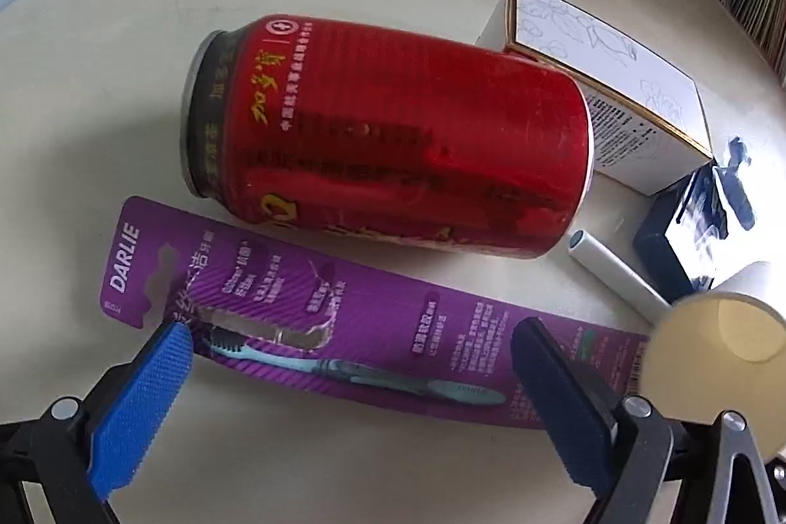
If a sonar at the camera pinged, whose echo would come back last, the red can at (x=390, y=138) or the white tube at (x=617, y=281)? the white tube
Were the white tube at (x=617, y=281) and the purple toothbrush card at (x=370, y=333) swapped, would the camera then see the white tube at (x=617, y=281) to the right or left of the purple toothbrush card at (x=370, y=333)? left
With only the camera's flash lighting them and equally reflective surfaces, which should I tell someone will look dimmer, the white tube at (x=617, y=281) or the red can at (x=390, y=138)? the white tube
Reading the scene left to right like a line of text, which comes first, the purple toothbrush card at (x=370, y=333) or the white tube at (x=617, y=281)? the purple toothbrush card
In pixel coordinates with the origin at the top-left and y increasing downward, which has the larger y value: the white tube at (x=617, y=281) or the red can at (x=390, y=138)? the white tube
